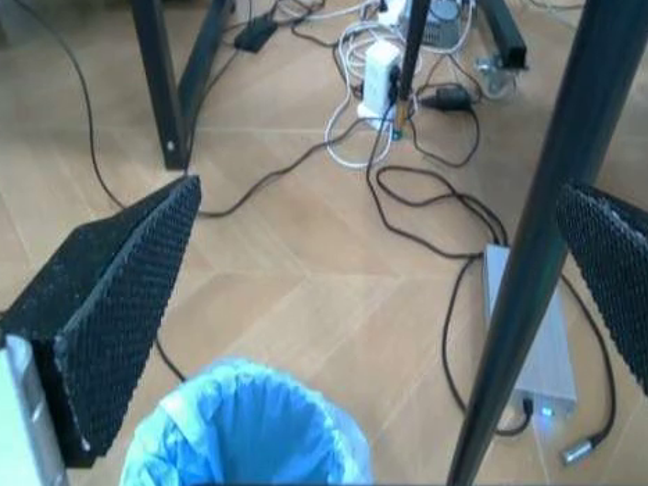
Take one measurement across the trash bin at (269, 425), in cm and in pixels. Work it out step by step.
True size ~ 22.9 cm
Edges: (131, 445), (347, 415)
Apparent size = sqrt((347 - 131)**2 + (445 - 415)**2) = 218 px
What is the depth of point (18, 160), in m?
1.153
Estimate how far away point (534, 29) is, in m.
1.592
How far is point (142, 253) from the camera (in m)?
0.097
